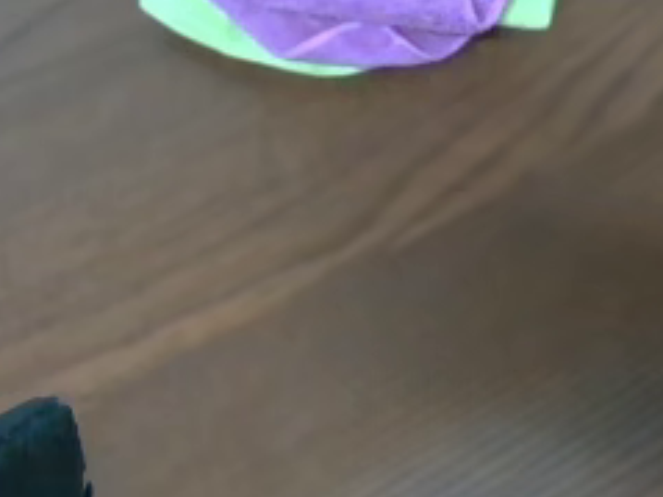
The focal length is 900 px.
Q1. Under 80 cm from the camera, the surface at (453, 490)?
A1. yes

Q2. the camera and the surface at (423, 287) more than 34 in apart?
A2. no

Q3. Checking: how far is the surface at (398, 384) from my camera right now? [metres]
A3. 0.378 m

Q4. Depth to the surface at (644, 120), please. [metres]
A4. 0.409 m

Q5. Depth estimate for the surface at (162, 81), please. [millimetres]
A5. 520 mm

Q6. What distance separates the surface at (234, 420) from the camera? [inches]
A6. 15.5 in

